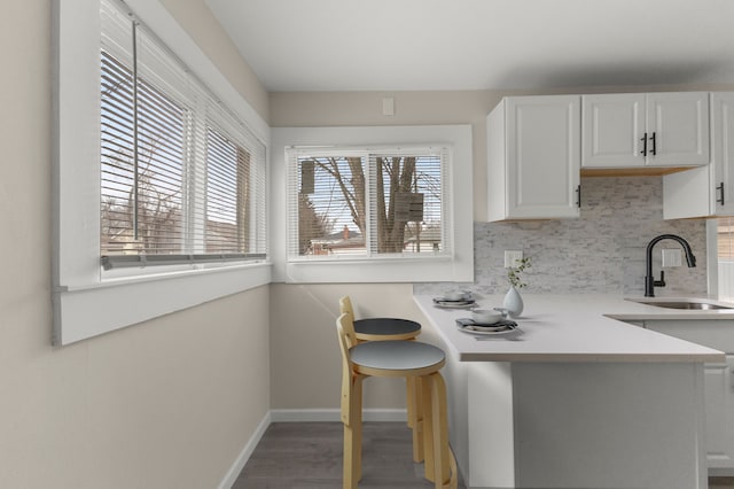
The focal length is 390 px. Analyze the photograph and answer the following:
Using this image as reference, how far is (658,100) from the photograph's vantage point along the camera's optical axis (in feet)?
7.70

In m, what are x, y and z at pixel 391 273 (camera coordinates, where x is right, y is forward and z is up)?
(0.17, 2.77, -0.21)

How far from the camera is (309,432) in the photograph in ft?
8.55

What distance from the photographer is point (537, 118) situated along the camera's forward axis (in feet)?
7.81

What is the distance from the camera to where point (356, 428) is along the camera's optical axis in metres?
1.82

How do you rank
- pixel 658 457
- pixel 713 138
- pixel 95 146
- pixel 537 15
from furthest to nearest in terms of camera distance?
1. pixel 713 138
2. pixel 537 15
3. pixel 658 457
4. pixel 95 146

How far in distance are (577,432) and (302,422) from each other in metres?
1.96

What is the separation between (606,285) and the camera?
8.93ft

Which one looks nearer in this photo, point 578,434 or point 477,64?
point 578,434

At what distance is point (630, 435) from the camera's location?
1269 millimetres

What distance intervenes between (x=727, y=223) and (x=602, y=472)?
7.74 ft

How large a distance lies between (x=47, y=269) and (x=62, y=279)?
0.04 meters

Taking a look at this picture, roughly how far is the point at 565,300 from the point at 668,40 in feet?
5.15

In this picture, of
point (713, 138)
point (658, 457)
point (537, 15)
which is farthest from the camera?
point (713, 138)

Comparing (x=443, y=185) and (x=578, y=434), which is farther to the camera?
(x=443, y=185)

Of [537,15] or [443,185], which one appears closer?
[537,15]

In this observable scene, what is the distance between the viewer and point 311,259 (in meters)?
2.78

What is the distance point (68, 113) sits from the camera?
0.92m

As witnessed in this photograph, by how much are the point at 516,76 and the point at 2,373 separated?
284 cm

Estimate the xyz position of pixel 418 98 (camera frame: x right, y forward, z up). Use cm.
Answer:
(37, 281, 105)

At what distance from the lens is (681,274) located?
2.70 meters

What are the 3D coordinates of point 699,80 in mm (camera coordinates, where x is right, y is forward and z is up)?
(2296, 2709, 1130)

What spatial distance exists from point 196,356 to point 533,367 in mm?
1328
